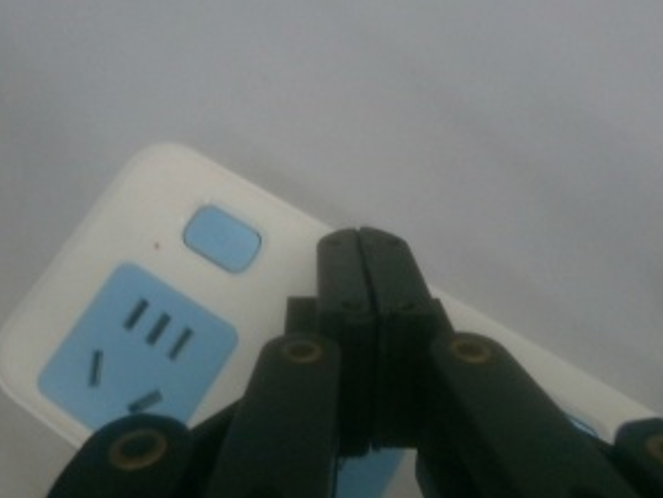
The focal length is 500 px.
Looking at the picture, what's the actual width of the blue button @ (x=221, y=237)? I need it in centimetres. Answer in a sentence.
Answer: The span of the blue button @ (x=221, y=237) from edge to edge is 1.1 centimetres.
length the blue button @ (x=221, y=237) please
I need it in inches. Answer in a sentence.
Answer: The longest visible dimension of the blue button @ (x=221, y=237) is 0.7 inches.
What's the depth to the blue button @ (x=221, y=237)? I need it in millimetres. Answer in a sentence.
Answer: The depth of the blue button @ (x=221, y=237) is 118 millimetres.
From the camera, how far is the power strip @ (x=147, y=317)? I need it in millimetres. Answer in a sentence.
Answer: The camera sees the power strip @ (x=147, y=317) at a depth of 113 millimetres.
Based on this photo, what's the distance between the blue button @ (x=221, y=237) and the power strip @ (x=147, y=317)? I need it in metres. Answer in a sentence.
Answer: The estimated distance from the power strip @ (x=147, y=317) to the blue button @ (x=221, y=237) is 0.025 metres.
